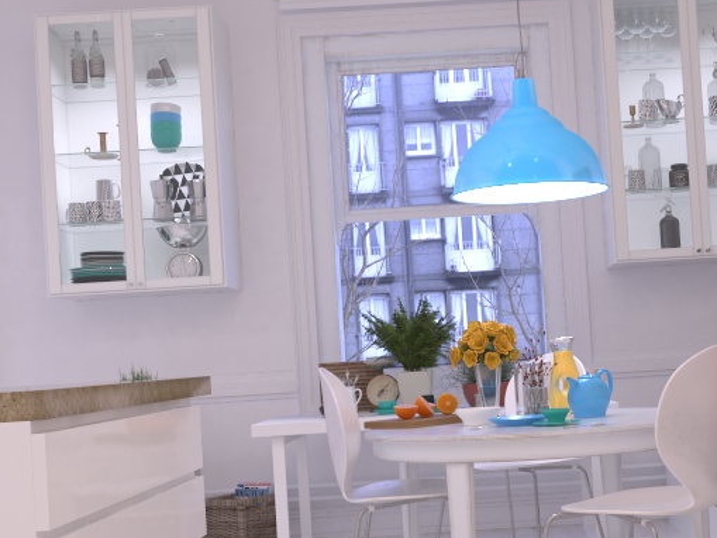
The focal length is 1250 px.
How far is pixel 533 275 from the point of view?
9438 mm

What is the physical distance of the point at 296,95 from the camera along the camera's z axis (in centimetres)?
629

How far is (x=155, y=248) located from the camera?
590 cm

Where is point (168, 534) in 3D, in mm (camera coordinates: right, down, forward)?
(-387, 545, 2599)

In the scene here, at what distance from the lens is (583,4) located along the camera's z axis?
6182 millimetres

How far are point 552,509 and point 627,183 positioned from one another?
163 cm

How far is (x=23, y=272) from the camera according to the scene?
6359 mm

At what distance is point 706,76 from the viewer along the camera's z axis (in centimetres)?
571

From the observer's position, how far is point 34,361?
633 centimetres

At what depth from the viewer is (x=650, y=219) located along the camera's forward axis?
5686mm

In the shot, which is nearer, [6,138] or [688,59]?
[688,59]

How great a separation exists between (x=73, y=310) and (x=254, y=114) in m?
1.31

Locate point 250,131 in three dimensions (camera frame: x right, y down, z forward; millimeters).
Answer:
(-528, -676, 6301)

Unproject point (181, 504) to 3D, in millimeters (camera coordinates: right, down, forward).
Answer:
(-378, 507, 2718)

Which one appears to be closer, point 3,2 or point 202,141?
point 202,141

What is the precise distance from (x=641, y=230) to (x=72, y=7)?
119 inches

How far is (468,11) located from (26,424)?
184 inches

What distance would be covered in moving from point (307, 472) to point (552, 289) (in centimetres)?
150

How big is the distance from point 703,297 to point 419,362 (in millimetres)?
1524

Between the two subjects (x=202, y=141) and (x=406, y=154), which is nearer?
(x=202, y=141)

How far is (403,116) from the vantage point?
20.9ft
